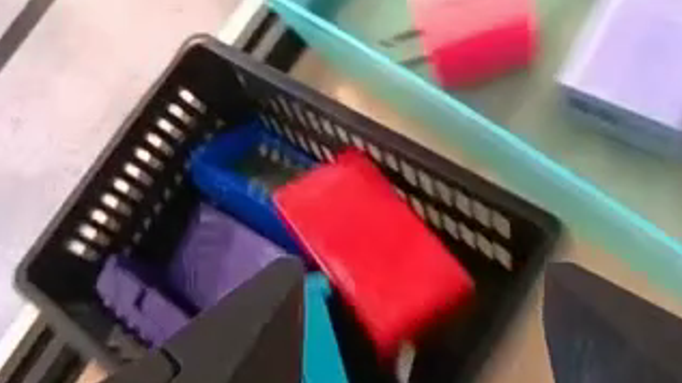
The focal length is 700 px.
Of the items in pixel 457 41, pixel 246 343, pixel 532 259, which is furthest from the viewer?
pixel 457 41

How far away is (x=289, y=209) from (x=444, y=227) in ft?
0.18

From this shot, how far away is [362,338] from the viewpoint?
0.717 feet

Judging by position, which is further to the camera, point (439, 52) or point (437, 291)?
point (439, 52)

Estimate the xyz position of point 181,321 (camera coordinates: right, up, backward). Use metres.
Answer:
(-0.053, -0.044, -0.237)

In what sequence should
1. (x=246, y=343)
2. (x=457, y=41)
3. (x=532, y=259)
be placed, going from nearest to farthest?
1. (x=246, y=343)
2. (x=532, y=259)
3. (x=457, y=41)

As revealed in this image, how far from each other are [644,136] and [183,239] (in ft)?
0.56

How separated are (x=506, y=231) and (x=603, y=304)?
0.12 metres

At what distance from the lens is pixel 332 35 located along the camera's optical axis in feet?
0.72

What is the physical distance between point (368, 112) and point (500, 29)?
6.5 cm

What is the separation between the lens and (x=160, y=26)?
1389 mm

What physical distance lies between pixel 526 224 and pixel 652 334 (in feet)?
0.39

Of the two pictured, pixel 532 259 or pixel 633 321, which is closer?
pixel 633 321

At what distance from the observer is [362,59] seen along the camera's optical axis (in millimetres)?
228

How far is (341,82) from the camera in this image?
288 mm

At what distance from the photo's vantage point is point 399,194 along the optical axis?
228 millimetres

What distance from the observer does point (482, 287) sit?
243 millimetres

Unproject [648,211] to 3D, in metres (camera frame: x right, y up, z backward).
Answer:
(0.104, -0.007, -0.231)

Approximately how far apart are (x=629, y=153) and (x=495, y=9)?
0.225 feet

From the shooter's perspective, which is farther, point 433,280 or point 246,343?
point 433,280

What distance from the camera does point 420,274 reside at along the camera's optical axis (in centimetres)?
21.2

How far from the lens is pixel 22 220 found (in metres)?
1.32

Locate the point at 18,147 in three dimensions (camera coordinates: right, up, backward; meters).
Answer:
(-0.641, 0.088, -1.398)
